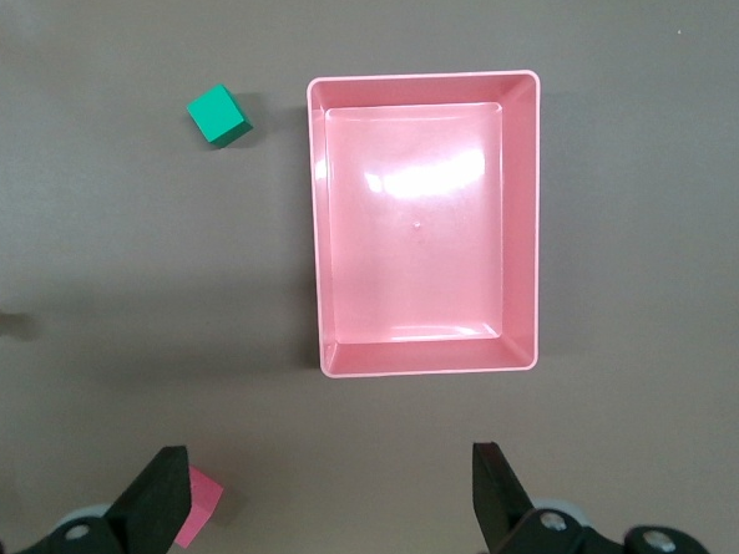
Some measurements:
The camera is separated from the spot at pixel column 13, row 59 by 22.7 inches.
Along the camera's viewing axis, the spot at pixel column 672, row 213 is 24.0 inches out.
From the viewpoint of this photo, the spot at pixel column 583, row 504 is 26.3 inches away.
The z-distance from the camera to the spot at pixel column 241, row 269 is 24.3 inches.
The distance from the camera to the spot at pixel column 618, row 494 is 26.2 inches.
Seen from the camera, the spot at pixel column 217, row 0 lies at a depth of 22.4 inches.
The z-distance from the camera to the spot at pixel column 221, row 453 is 25.8 inches.
